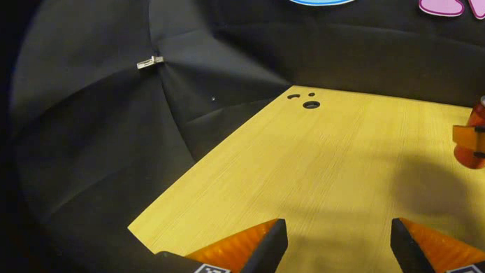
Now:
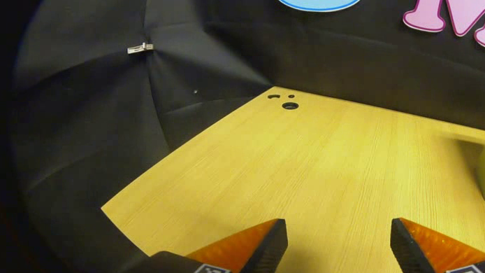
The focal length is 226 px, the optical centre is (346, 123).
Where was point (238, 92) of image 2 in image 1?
[257, 95]
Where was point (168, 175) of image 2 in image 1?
[193, 189]
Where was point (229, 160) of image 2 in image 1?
[254, 168]
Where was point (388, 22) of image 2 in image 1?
[404, 10]
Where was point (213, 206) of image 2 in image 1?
[241, 218]
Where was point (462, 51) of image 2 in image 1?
[484, 34]
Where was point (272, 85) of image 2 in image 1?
[292, 85]
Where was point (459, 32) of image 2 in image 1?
[479, 15]
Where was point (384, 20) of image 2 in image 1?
[399, 8]
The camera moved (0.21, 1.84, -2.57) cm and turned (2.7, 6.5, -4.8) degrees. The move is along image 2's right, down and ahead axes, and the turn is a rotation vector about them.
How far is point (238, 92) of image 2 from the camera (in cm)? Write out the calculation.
Match in image 1: (257, 95)
Lens distortion: too large to triangulate
Depth: about 79.4 cm
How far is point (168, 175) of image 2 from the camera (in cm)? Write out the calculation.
Match in image 1: (193, 189)
Lens distortion: too large to triangulate
Depth: about 34.3 cm
